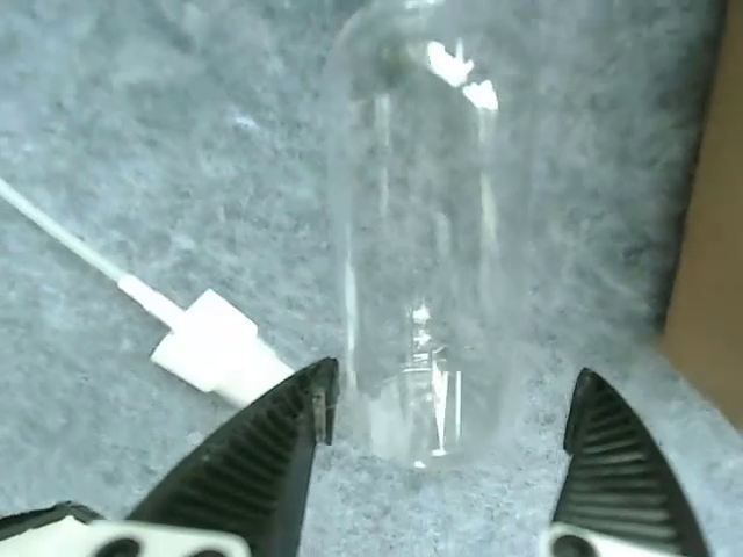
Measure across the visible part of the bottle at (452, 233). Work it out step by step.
Actual size: about 4.9 cm
Opposite edges: (338, 235), (528, 233)
Apparent size = sqrt((528 - 338)^2 + (235 - 233)^2) = 190 px
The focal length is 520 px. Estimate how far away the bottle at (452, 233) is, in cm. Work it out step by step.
Distance from the camera = focal length * actual size / apparent size = 520 * 4.9 / 190 = 13.4 cm
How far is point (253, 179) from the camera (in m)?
0.130
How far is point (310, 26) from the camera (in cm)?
11.7
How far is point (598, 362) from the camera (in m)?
0.151
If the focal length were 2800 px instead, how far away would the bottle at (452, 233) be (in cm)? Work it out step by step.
Distance from the camera = focal length * actual size / apparent size = 2800 * 4.9 / 190 = 72.2 cm
